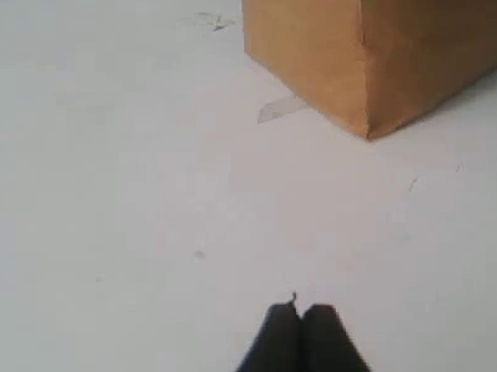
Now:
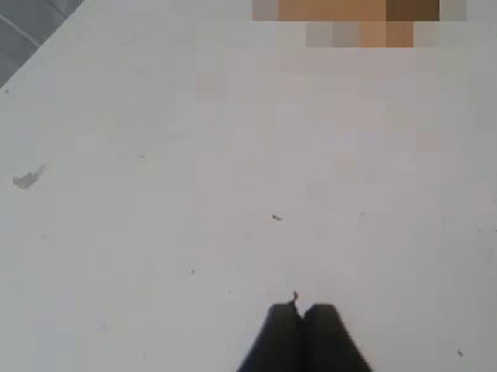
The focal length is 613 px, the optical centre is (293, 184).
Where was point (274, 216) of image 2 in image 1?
[200, 255]
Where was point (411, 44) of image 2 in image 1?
[377, 144]
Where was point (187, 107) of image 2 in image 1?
[142, 117]
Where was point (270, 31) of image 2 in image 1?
[247, 78]
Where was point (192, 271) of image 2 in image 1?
[98, 281]
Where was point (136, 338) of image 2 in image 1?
[14, 330]
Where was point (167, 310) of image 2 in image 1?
[58, 311]
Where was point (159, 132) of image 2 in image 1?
[104, 129]
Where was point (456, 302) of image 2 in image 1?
out of view
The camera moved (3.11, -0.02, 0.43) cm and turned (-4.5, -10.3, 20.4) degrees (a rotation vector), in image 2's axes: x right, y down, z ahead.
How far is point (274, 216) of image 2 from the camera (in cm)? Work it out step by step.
Same point in image 1: (200, 255)
Lens distortion: small
Corrected for the turn = (200, 255) rotated by (4.5, 10.3, -20.4) degrees = (331, 215)
Disparity in x = 331 - 274 = 57 px
Pixels from centre = 331 - 293 = 38 px
Depth = (focal length * move right - pixels from centre * move ahead) / disparity = (613 * 3.11 - 38 * 0.43) / 57 = (1906.43 - 16.34) / 57 = 1890.09 / 57 = 33.2 cm
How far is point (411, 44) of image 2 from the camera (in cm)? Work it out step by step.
Same point in image 1: (377, 144)
Lens distortion: small
Corrected for the turn = (377, 144) rotated by (4.5, 10.3, -20.4) degrees = (463, 45)
Disparity in x = 463 - 411 = 52 px
Pixels from centre = 463 - 293 = 170 px
Depth = (focal length * move right - pixels from centre * move ahead) / disparity = (613 * 3.11 - 170 * 0.43) / 52 = (1906.43 - 73.1) / 52 = 1833.33 / 52 = 35.3 cm
